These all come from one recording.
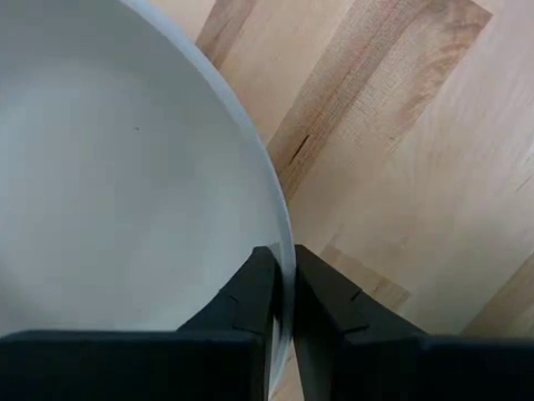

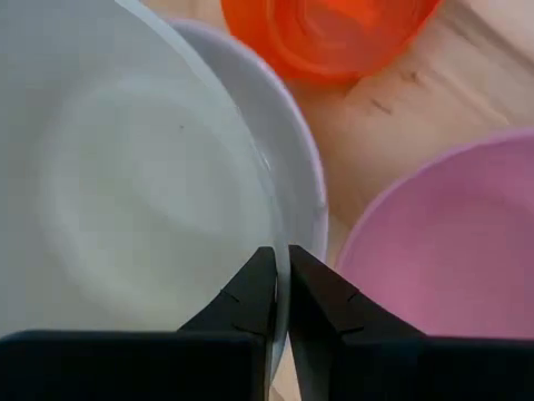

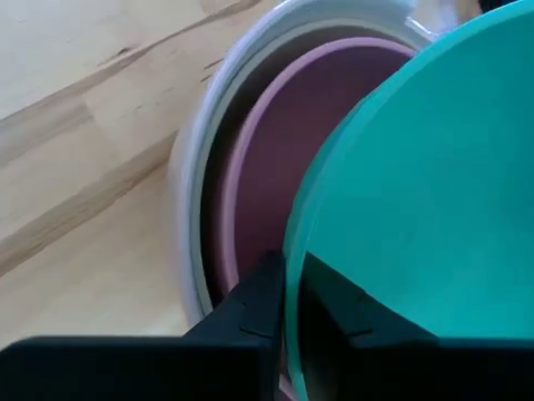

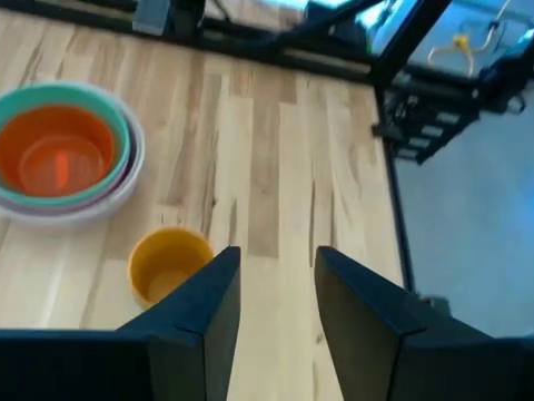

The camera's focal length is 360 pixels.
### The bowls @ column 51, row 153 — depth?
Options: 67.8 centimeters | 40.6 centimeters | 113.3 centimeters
40.6 centimeters

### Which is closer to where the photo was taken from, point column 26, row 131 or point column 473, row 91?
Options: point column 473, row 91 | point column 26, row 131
point column 26, row 131

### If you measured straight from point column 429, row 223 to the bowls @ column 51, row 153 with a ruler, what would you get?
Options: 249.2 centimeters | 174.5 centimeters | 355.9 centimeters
174.5 centimeters

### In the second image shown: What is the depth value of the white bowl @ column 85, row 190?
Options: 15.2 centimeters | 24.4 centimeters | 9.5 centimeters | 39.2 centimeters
15.2 centimeters

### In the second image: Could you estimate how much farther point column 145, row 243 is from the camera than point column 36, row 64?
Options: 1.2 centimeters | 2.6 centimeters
2.6 centimeters

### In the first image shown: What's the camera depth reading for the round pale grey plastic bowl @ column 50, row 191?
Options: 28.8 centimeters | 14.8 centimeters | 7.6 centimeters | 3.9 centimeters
14.8 centimeters

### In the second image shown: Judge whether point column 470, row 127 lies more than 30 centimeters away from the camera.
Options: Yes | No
No

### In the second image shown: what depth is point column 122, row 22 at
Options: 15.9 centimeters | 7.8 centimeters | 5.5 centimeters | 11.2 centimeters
11.2 centimeters

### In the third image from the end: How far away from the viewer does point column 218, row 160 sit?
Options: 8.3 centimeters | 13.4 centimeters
13.4 centimeters

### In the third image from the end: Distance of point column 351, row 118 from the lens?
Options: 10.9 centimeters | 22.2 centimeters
22.2 centimeters

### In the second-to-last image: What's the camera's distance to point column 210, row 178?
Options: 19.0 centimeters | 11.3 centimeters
11.3 centimeters

